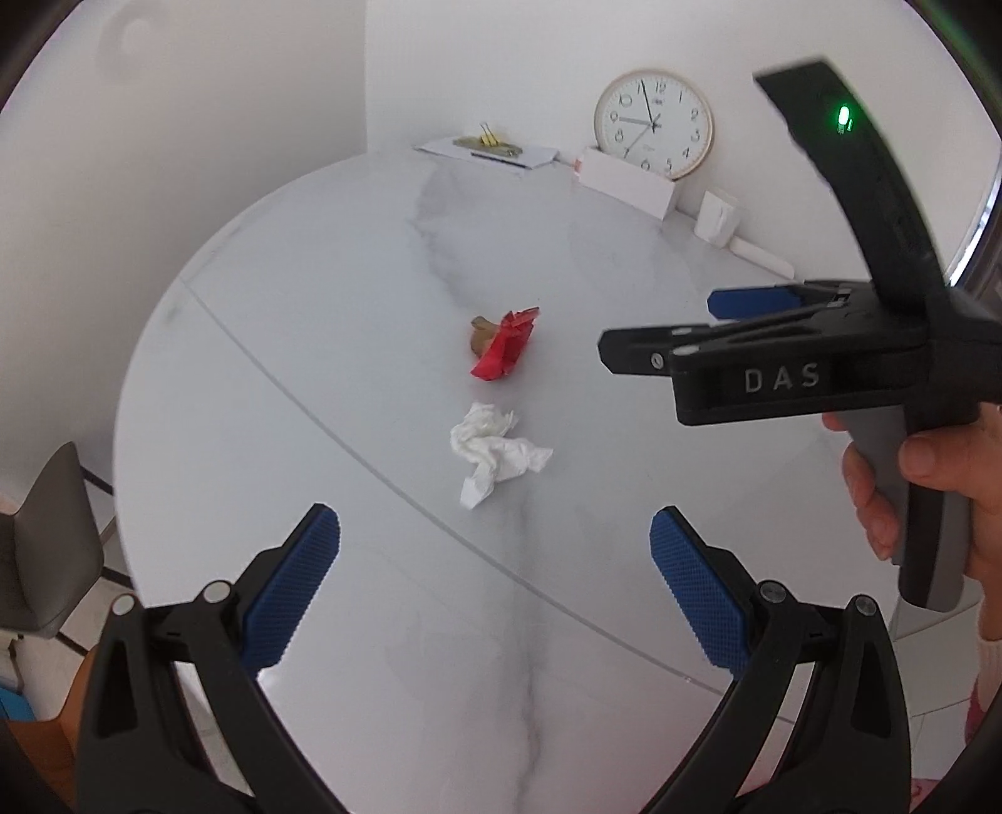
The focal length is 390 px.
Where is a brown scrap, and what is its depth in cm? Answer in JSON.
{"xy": [480, 331], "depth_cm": 36.5}
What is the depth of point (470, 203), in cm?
57.1
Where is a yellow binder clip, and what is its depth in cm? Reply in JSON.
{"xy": [489, 149], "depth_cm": 74.8}
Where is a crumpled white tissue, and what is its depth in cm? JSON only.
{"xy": [494, 453], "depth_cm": 28.7}
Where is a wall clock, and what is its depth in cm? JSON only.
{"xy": [653, 123], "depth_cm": 55.8}
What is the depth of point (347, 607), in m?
0.225
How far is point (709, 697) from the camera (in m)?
0.195
